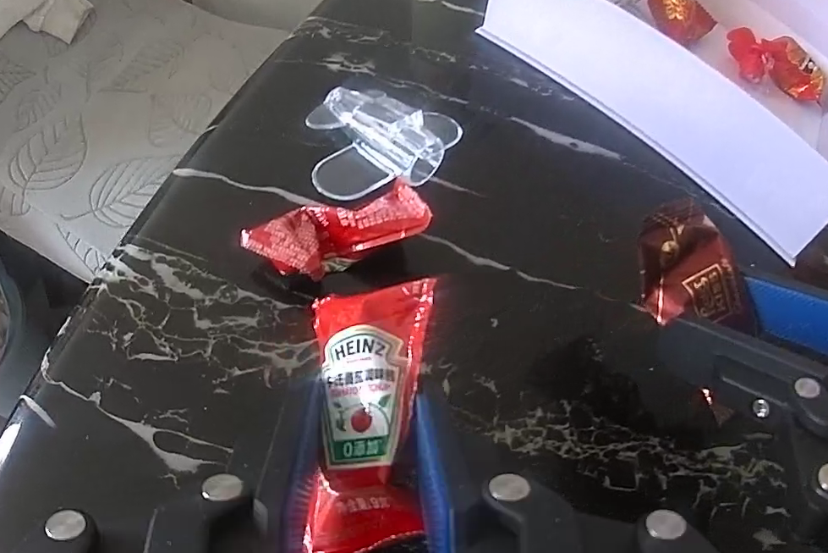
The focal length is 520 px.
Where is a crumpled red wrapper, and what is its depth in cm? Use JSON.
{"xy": [337, 239], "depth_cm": 18.8}
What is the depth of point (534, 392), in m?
0.167
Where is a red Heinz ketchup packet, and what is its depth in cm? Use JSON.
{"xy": [360, 406], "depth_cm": 11.4}
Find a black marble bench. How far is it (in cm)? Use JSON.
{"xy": [553, 178], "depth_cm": 22.4}
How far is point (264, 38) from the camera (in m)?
0.747
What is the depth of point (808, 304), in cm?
11.2
